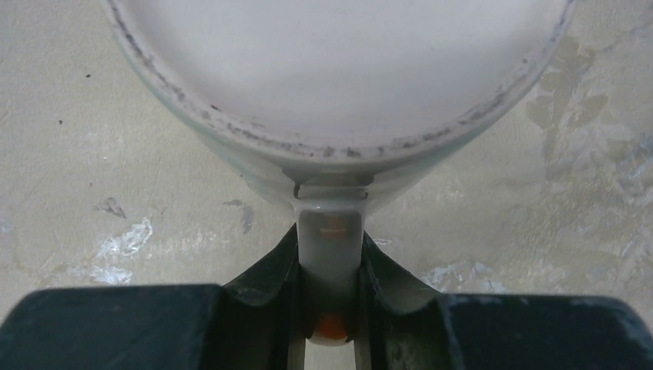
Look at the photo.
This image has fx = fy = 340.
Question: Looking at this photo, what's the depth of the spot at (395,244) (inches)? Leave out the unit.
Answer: 7.2

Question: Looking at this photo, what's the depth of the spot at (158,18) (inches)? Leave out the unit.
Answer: 2.5

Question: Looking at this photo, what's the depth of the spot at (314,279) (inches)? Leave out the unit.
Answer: 3.9

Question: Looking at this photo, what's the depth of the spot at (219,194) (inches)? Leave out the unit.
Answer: 7.2

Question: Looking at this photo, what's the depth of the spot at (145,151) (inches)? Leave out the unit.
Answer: 7.2

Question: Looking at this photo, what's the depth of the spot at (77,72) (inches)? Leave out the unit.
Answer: 7.3

